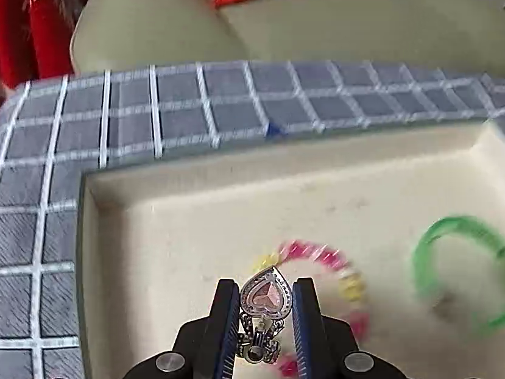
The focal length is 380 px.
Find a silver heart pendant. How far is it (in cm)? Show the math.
Position in the image: (267, 295)
Opposite edges: (265, 269), (265, 317)
Size in the image = 317 - 269 = 48 px
Actual size ≈ 1.8 cm
Distance = focal length · actual size / size in the image = 380 · 1.8 / 48 = 14.2 cm
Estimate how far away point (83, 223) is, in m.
0.17
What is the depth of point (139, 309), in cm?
17.2
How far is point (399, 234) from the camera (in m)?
0.21
